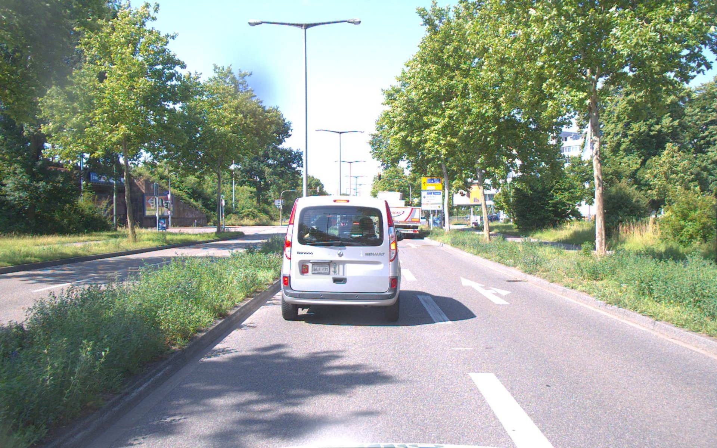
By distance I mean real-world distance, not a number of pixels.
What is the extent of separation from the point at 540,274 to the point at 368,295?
27.0ft

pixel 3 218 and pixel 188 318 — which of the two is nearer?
pixel 188 318

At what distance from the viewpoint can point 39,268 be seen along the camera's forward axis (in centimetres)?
1772

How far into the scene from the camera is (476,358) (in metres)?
6.55

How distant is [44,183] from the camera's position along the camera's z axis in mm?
38379

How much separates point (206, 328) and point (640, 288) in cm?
693

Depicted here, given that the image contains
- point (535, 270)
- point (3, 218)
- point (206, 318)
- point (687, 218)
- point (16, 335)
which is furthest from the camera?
point (3, 218)

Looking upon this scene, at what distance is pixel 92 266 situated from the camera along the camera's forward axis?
1824 cm

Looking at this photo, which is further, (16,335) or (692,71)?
(692,71)

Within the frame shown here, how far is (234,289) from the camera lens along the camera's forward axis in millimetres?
10014

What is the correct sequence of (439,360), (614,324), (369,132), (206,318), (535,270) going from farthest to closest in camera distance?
(369,132) → (535,270) → (614,324) → (206,318) → (439,360)

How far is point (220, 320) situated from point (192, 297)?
1.64ft

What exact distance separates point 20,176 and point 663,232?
128ft

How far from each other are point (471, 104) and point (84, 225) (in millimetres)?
33788

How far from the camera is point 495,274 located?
1666 cm

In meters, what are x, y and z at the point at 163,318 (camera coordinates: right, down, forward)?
(-2.18, 1.01, 6.55)

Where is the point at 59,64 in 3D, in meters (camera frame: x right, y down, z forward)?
(-8.19, -3.99, 16.22)

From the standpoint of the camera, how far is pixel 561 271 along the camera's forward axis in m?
14.8

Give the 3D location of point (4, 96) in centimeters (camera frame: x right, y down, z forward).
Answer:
(-1114, -366, 1866)

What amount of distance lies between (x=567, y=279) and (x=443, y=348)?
759cm

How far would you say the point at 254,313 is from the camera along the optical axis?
29.2 ft

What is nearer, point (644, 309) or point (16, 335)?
point (16, 335)

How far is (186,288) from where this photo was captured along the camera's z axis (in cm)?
802
